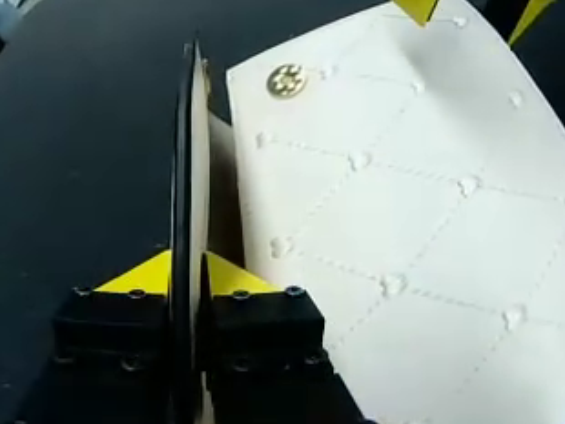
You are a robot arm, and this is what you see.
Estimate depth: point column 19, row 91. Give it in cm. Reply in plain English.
Looks like 35.3 cm.
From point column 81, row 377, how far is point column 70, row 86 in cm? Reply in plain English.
Just about 33.8 cm.
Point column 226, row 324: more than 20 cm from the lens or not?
nope
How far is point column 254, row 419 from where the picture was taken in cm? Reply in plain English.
6.0 cm, roughly.
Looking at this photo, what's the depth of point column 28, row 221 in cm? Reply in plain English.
About 24.7 cm.
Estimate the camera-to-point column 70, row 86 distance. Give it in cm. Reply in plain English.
About 31.6 cm.
